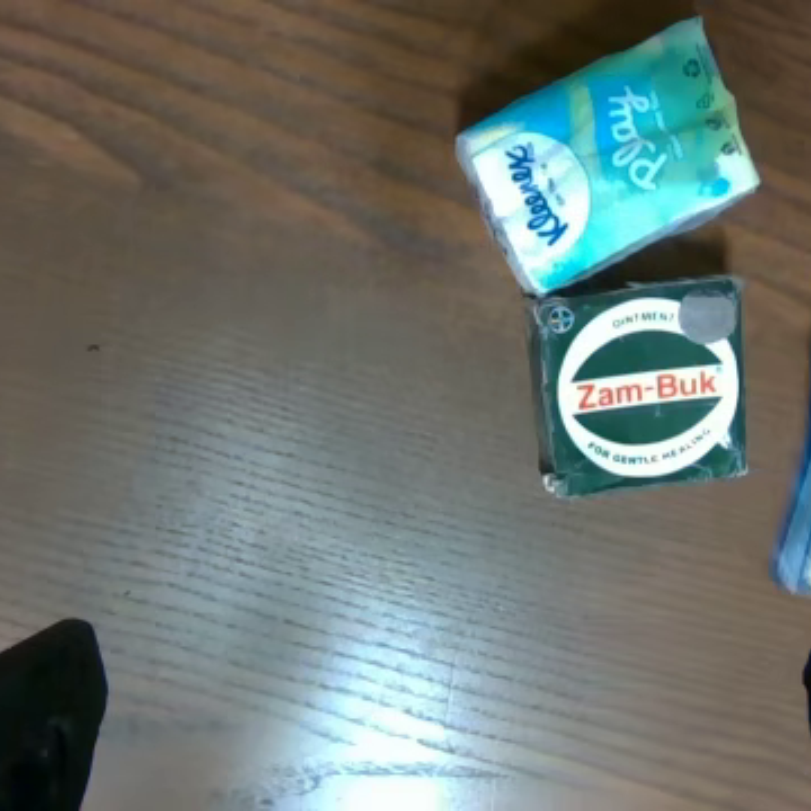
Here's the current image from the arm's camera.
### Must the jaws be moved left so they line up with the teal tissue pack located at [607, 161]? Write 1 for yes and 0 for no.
0

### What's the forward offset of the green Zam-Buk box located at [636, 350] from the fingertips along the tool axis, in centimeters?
The green Zam-Buk box located at [636, 350]: 13.6 cm.

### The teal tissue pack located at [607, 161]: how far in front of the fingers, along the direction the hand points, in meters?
It's 0.141 m.

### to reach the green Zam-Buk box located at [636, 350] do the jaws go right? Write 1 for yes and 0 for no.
1

